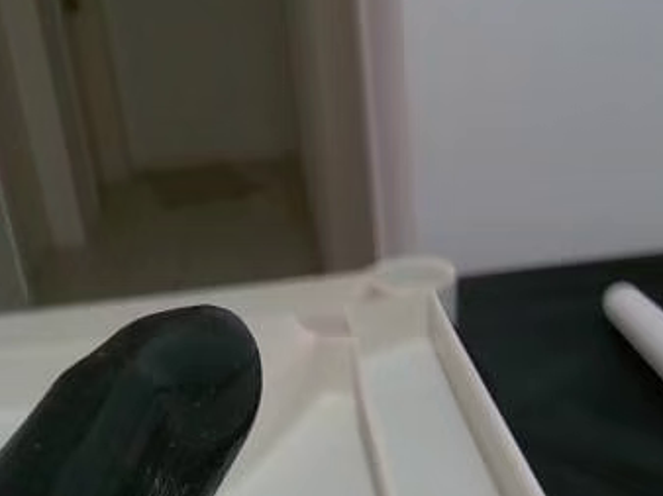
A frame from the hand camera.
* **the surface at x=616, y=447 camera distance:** 34.4 centimeters
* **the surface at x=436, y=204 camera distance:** 69.0 centimeters
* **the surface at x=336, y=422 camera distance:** 37.3 centimeters
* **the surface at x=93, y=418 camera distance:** 7.1 centimeters
